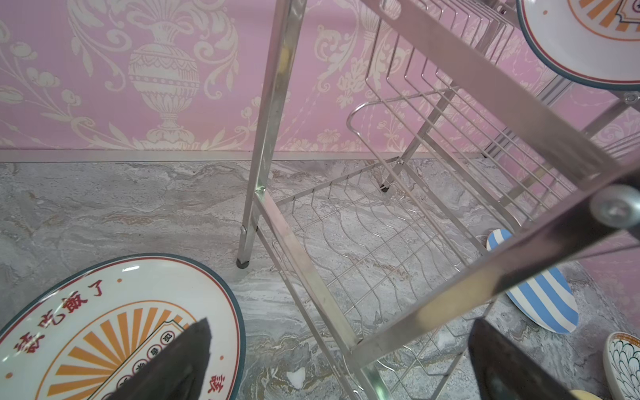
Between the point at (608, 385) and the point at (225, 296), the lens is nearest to the point at (225, 296).
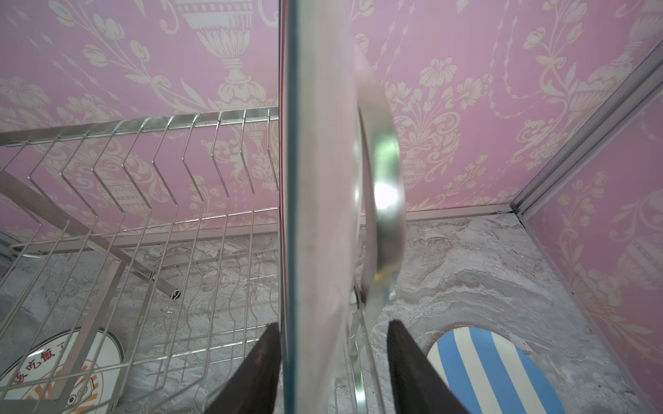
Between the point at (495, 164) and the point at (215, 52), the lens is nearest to the point at (215, 52).
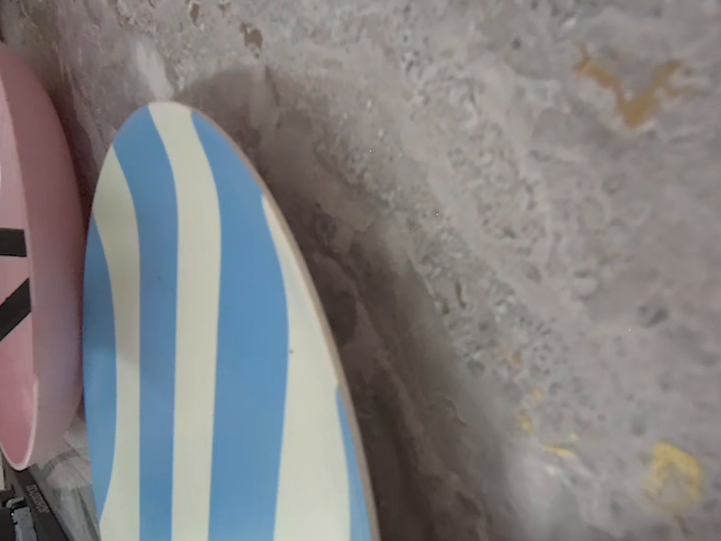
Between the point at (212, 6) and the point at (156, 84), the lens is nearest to the point at (212, 6).
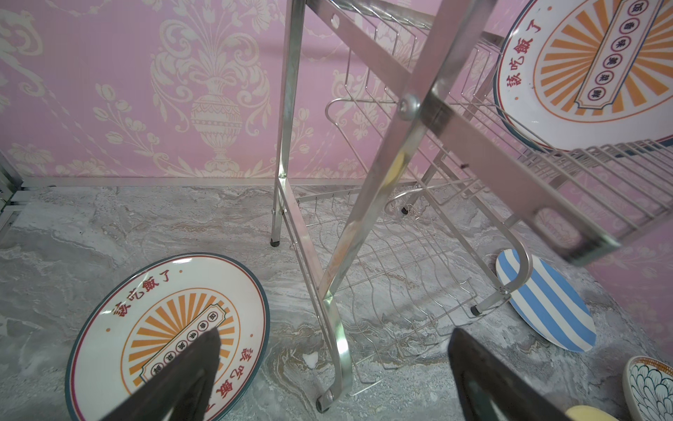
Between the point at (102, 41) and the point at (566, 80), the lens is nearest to the point at (566, 80).
